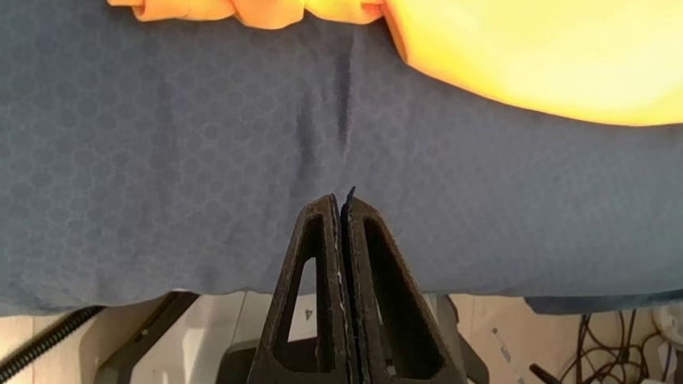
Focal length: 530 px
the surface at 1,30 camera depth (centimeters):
15.1
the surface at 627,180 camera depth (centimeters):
33.6
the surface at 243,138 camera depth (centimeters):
19.9
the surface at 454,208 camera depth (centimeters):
27.3
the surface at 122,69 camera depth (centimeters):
16.9
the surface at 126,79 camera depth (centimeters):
17.1
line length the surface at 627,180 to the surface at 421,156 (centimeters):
16.2
